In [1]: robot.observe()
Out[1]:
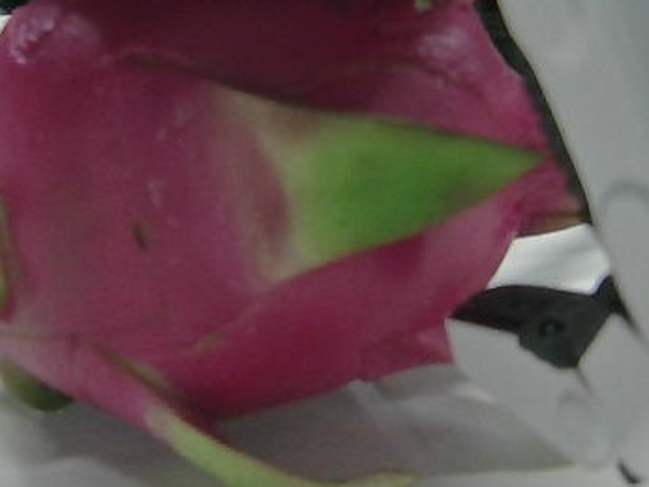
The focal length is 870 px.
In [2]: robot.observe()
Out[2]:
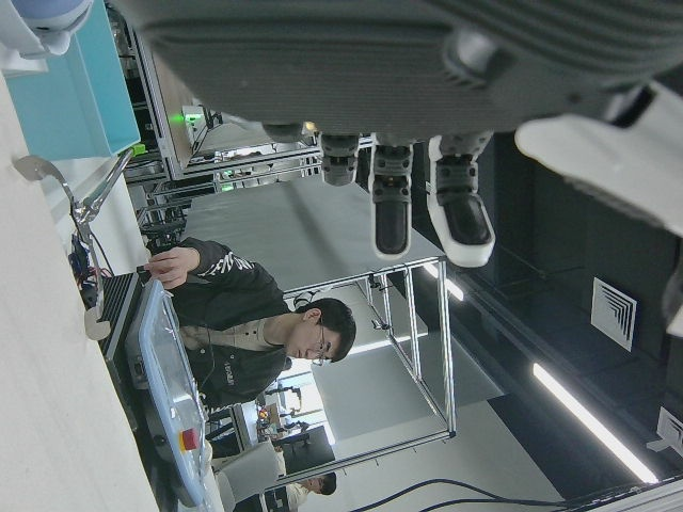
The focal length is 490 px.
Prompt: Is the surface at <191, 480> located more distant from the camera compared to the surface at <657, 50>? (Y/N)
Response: Y

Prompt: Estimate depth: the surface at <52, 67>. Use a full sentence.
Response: From the viewpoint of this photo, the surface at <52, 67> is 56.6 cm away.

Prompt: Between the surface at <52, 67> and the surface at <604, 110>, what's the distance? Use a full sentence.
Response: The Euclidean distance from the surface at <52, 67> to the surface at <604, 110> measures 64.3 cm.

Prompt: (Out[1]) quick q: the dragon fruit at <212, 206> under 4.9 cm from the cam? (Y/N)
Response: N

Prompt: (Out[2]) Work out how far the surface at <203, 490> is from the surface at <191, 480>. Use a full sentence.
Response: The distance of the surface at <203, 490> from the surface at <191, 480> is about 6.5 cm.

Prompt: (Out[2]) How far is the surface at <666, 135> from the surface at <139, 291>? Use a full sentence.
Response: The vector from the surface at <666, 135> to the surface at <139, 291> has a length of 78.2 cm.

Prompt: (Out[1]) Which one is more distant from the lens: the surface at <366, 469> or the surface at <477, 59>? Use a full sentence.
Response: Seen from the camera, of the surface at <366, 469> and the surface at <477, 59> the further one is the surface at <366, 469>.

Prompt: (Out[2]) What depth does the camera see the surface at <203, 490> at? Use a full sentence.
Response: Measured from the camera, the surface at <203, 490> is 75.2 cm away.

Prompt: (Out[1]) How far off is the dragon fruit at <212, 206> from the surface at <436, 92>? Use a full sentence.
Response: The vector from the surface at <436, 92> to the dragon fruit at <212, 206> has a length of 3.4 cm.

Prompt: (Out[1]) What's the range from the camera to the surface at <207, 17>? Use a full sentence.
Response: The camera is separated from the surface at <207, 17> by 11.3 cm.

